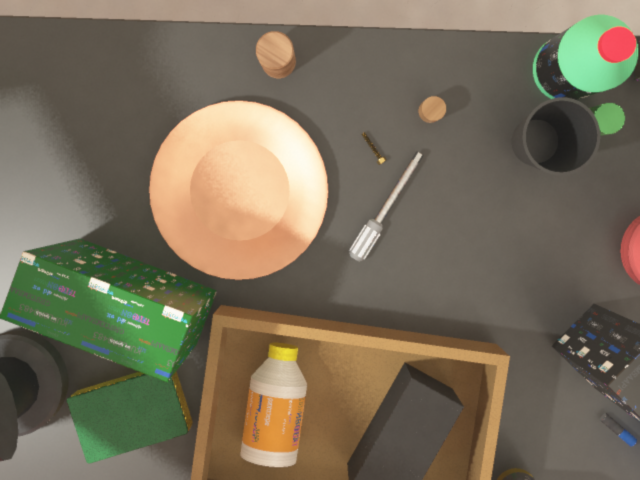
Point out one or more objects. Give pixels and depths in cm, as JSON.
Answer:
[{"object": "sponge", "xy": [128, 414], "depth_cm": 101.9}, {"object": "box", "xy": [108, 305], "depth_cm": 84.9}]

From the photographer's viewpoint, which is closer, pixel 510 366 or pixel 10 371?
pixel 10 371

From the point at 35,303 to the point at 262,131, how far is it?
0.311 meters

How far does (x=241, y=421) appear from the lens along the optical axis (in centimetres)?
105.5

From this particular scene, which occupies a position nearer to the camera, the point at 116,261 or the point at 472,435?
the point at 116,261

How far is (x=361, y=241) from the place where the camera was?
1.030 metres

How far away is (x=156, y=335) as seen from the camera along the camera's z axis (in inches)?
33.50

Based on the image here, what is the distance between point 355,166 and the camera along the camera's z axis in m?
1.042

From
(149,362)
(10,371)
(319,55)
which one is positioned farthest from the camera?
(319,55)

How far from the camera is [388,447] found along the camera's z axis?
968mm

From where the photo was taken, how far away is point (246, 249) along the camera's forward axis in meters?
1.039

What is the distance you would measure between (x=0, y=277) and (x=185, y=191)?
0.221 metres

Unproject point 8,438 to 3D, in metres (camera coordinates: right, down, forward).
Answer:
(-0.277, 0.177, 0.868)

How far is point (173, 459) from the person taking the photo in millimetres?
1061

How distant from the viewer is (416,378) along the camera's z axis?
3.207 ft

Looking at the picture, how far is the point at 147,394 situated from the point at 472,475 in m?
0.351

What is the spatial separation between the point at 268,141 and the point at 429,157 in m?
0.172

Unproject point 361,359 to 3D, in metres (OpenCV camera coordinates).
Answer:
(0.045, 0.129, 1.051)
